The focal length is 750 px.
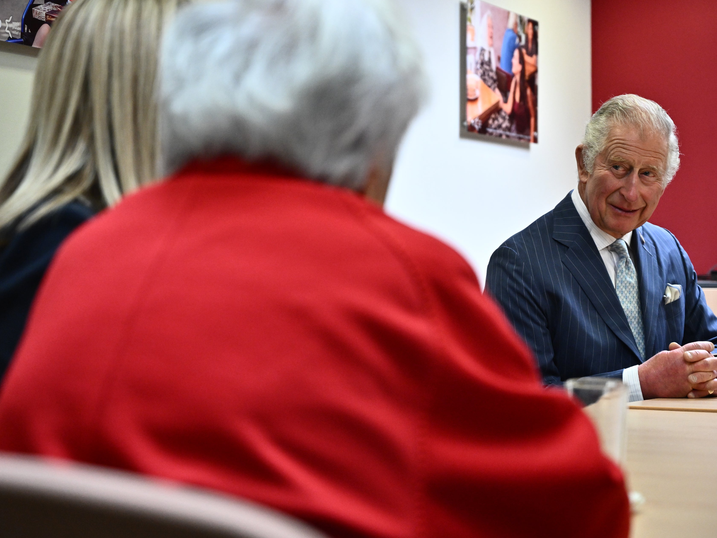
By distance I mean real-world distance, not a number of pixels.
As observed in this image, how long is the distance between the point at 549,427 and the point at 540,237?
1737 millimetres

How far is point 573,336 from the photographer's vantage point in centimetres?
218

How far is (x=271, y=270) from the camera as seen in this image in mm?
580

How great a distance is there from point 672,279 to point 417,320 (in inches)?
83.1

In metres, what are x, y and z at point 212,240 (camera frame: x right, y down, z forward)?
(-0.12, -0.02, 0.60)

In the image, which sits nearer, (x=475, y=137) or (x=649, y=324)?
(x=649, y=324)

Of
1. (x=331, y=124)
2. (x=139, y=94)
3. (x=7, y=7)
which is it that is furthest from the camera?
(x=7, y=7)

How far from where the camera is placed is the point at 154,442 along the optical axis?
21.3 inches

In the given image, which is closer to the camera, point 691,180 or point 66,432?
point 66,432

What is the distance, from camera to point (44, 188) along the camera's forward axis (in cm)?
96

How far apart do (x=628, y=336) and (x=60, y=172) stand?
171 cm

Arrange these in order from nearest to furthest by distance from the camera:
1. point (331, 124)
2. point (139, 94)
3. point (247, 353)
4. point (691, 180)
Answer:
point (247, 353), point (331, 124), point (139, 94), point (691, 180)

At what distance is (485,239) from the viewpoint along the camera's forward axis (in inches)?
166

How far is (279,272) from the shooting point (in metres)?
0.58

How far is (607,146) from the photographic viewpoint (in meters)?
2.45

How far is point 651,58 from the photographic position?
198 inches

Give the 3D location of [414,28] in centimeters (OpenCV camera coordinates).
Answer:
(6, -24, 74)

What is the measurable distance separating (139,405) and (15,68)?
6.76ft

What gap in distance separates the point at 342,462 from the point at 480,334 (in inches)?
6.9

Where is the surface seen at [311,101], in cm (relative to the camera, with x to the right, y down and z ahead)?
(-4, -14, 64)

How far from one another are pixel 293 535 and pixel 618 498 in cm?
46

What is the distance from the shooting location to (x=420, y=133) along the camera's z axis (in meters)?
3.77
